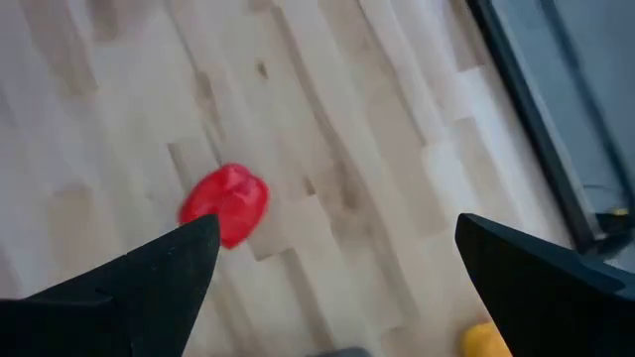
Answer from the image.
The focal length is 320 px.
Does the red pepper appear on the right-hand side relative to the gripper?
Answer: No.
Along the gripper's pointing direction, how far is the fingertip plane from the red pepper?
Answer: 17.0 cm forward.
